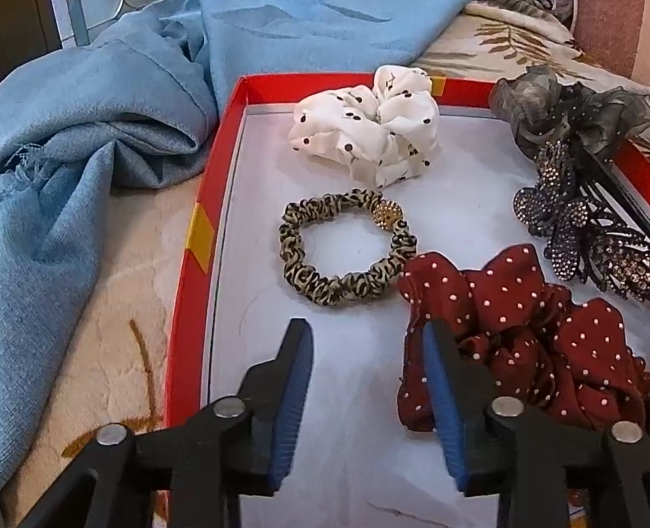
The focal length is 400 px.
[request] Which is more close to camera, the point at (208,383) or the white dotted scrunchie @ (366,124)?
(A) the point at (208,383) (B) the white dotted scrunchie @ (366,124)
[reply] (A) the point at (208,383)
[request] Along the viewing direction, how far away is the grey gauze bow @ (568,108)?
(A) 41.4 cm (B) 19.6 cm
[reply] (B) 19.6 cm
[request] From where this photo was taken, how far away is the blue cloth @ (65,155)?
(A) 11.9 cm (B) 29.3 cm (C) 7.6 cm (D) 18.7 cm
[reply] (D) 18.7 cm
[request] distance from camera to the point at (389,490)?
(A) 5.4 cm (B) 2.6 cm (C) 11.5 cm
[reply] (C) 11.5 cm
